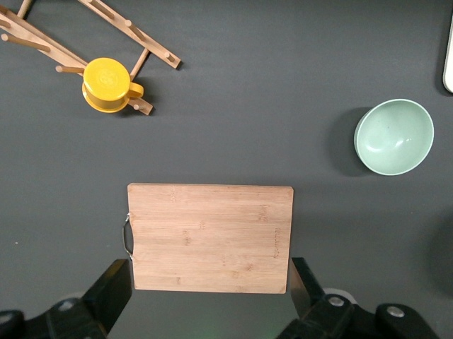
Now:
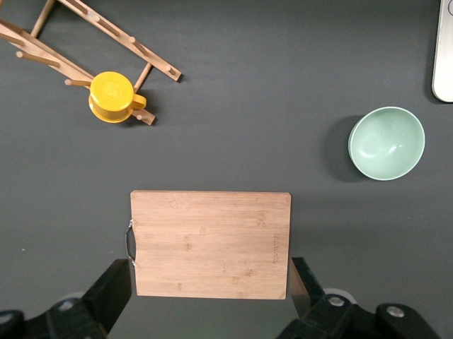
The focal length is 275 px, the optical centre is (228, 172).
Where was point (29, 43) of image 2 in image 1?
[15, 25]
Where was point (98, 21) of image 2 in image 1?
[90, 2]
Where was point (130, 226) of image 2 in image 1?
[127, 220]
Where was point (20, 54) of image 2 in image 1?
[6, 37]
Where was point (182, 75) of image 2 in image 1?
[182, 62]
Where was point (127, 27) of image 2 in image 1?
[122, 9]
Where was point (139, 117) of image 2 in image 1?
[136, 107]
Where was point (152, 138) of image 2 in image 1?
[150, 128]
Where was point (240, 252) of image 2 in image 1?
[240, 246]
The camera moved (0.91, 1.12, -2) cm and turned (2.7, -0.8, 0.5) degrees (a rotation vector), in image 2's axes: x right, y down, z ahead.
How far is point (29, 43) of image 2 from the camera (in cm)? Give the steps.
In image 1: (15, 25)
Lens distortion: small
With the camera's turn undone = (15, 25) rotated by (-2.7, 0.8, -0.5) degrees = (25, 44)
Shift in x = 25 − 29 = -4 px, too small to triangulate
Depth ≈ 45.7 cm
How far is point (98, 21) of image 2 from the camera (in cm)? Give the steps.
In image 1: (90, 2)
Lens distortion: small
With the camera's turn undone = (90, 2) rotated by (-2.7, 0.8, -0.5) degrees = (97, 22)
Shift in x = 97 − 98 = -1 px, too small to triangulate
Depth ≈ 40.5 cm
